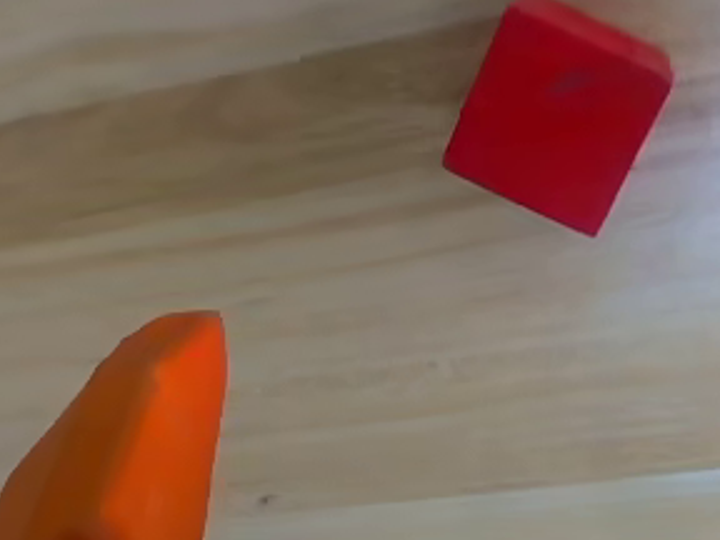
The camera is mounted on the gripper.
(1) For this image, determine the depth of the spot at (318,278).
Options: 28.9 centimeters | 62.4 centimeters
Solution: 28.9 centimeters
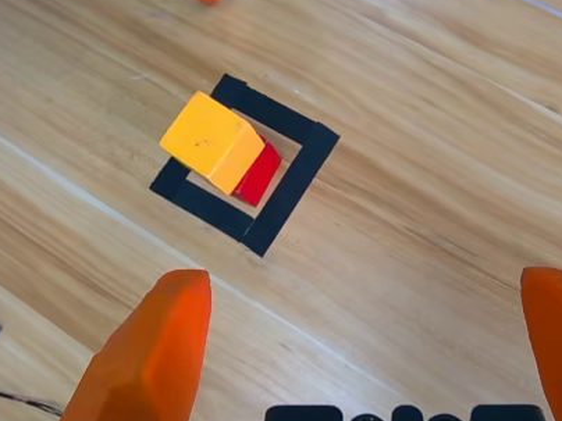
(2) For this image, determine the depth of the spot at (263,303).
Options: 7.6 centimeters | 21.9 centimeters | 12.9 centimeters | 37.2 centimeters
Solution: 37.2 centimeters
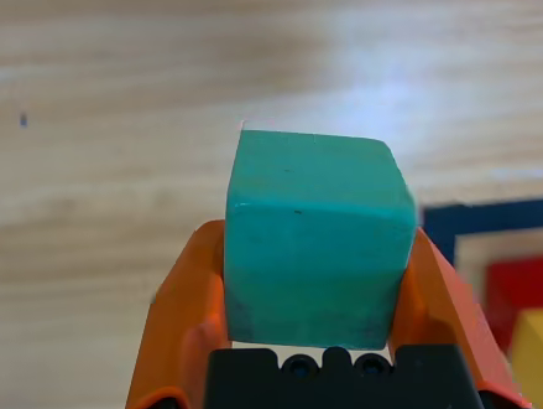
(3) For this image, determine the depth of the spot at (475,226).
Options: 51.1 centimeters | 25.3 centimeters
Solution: 25.3 centimeters
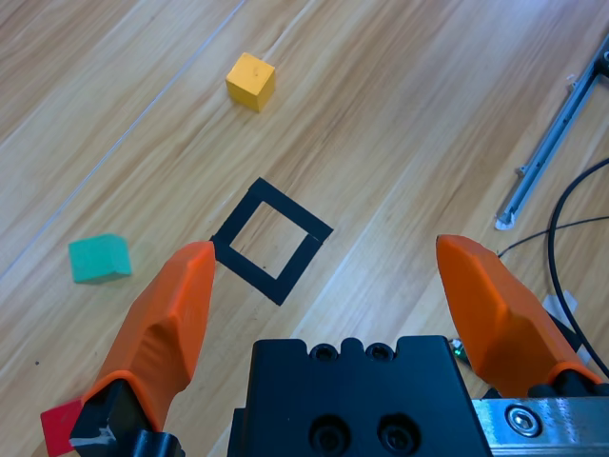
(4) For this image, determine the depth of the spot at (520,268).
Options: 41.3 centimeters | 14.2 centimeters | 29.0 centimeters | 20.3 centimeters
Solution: 41.3 centimeters
